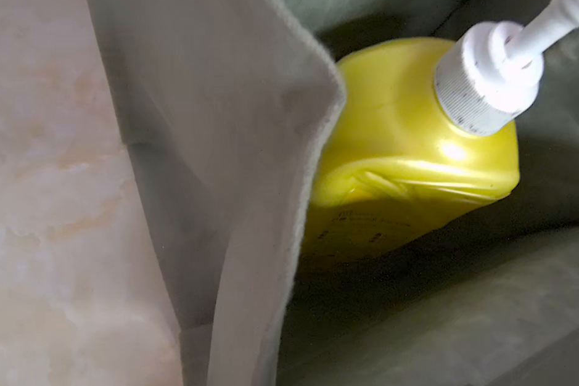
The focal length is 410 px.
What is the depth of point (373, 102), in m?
0.172
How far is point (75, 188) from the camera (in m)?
0.318
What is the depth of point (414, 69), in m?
0.168
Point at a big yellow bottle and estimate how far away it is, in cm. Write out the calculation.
Location: (421, 148)
Edge pixels: (429, 38), (518, 179)
Size in pixels = √((518 - 429)² + (179 - 38)²) = 167 px
Physical size ≈ 6.9 cm
Depth = focal length × physical size / size in pixels = 410 × 6.9 / 167 = 16.9 cm
